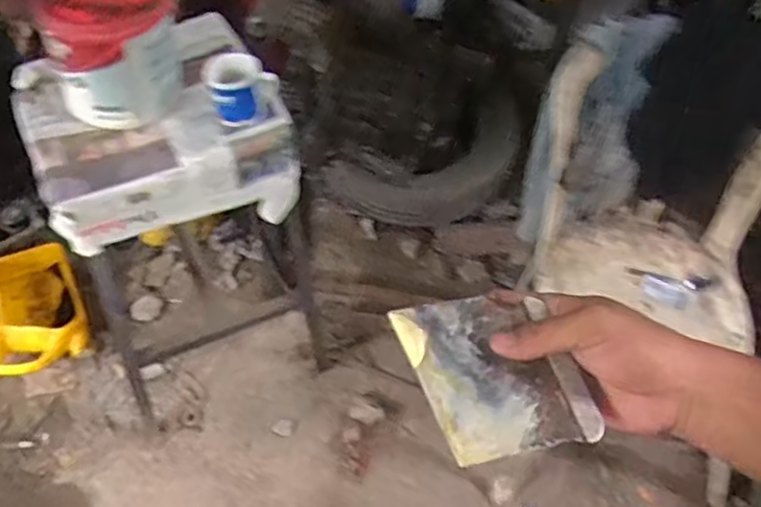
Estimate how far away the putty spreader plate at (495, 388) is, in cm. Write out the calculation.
Endpoints: (389, 312), (604, 434)
Physical size ≈ 15.8 cm
Apparent size = √((604 − 389)² + (434 − 312)²) = 247 px
Focal length ≈ 670 px
Distance from the camera = focal length × physical size / apparent size = 670 × 15.8 / 247 = 42.9 cm
